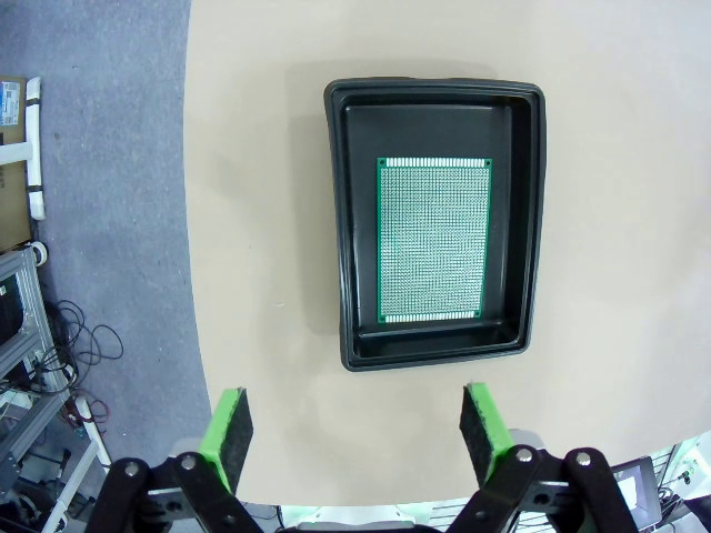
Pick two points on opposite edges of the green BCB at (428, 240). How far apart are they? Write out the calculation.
Actual size ≈ 8.0 cm
Edge pixels: (378, 240), (488, 240)
Size in the image = 488 - 378 = 110 px
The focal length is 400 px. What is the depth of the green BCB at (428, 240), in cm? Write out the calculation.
Depth = focal length · actual size / size in the image = 400 · 8.0 / 110 = 29.1 cm
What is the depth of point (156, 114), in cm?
100.5
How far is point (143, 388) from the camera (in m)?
1.323
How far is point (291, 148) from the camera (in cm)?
24.9
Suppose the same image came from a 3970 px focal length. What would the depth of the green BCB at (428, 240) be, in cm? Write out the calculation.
Depth = focal length · actual size / size in the image = 3970 · 8.0 / 110 = 288.7 cm
